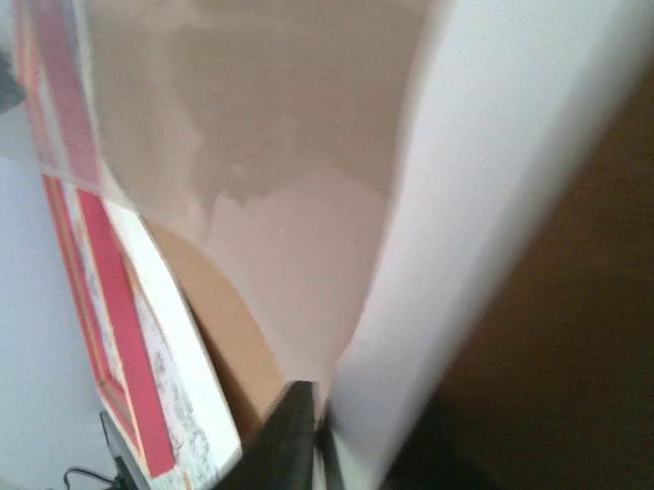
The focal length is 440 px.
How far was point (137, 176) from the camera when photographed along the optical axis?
9.08 inches

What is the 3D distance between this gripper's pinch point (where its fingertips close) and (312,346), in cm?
3.3

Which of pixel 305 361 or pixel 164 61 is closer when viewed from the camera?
pixel 305 361

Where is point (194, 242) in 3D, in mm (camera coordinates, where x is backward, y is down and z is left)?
(-191, -1, 57)

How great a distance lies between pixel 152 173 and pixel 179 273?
0.163 feet

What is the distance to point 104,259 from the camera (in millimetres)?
334

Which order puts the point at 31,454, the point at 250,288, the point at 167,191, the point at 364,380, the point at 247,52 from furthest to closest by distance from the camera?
the point at 31,454
the point at 167,191
the point at 250,288
the point at 247,52
the point at 364,380

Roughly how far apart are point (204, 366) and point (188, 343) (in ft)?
0.07

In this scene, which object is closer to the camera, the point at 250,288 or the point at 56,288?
the point at 250,288

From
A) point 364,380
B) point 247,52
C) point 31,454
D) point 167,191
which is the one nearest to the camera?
point 364,380

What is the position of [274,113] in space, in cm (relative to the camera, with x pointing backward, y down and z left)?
(-11.9, -3.5, 1.4)

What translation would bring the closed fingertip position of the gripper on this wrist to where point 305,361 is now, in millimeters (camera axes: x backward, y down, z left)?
(-37, 0, 10)

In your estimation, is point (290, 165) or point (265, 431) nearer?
point (265, 431)

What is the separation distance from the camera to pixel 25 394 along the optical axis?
847 mm

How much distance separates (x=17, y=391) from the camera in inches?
33.14

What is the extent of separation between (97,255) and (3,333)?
683mm

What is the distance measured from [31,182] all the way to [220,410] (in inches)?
34.51

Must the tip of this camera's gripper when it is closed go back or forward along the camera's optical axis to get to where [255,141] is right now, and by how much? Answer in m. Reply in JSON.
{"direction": "forward", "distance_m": 0.035}

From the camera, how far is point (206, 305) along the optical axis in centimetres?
19.3

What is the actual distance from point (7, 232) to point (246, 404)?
880 millimetres

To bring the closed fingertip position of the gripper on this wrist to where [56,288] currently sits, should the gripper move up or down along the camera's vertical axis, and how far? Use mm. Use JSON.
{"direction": "down", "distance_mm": 52}

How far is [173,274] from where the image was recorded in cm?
22.2

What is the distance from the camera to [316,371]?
127 millimetres

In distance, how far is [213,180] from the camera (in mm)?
160

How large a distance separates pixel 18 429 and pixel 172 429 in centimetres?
72.9

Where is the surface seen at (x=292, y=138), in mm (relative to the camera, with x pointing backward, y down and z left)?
(-115, -28, 9)

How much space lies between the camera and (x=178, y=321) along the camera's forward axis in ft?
0.73
